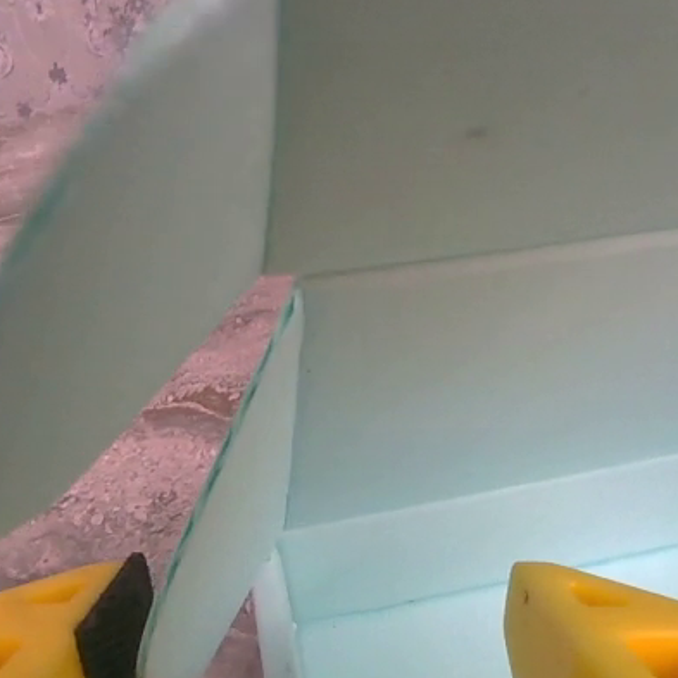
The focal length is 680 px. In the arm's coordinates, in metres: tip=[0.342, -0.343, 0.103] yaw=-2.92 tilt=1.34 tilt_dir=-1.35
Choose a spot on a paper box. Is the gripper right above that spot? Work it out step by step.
Paper box: pixel (544, 164)
Going straight down, the gripper lands at: (323, 600)
Gap right in the image ≈ 0.022 m
Gap up in the image ≈ 0.012 m
Image right, in the arm's axes = (cos(yaw), sin(yaw)) = (cos(-2.92), sin(-2.92)) = (-0.976, -0.220)
Image up, in the arm's axes = (-sin(yaw), cos(yaw)) = (0.220, -0.976)
Move = gap right · image right + gap up · image up = 0.022 · (-0.976, -0.220) + 0.012 · (0.220, -0.976) = (-0.019, -0.017) m
Goal = tip + move = (0.342, -0.343) + (-0.019, -0.017) = (0.323, -0.360) m
Length of the move = √((-0.019)² + (-0.017)²) = 0.025 m
Lined up (within 0.02 m)? 0.025 ≥ 0.02, so no
